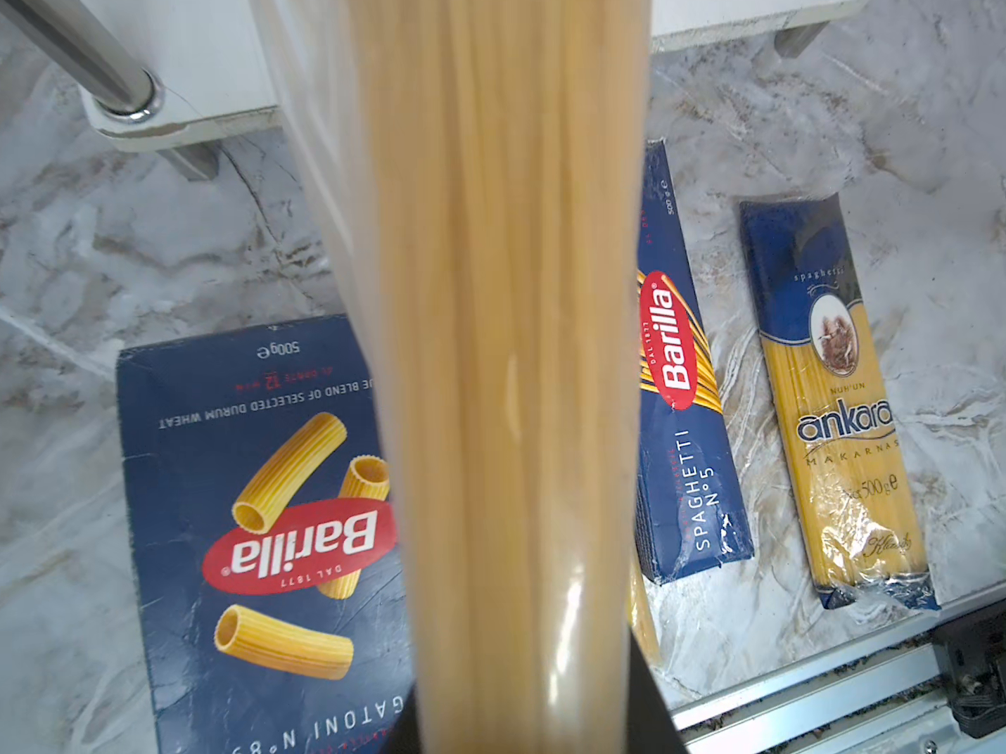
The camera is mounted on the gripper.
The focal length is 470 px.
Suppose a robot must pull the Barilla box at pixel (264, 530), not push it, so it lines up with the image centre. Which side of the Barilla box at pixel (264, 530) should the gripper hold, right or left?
right
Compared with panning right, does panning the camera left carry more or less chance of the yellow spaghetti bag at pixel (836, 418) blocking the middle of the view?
less
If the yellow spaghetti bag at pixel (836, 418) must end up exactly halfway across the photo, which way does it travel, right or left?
left
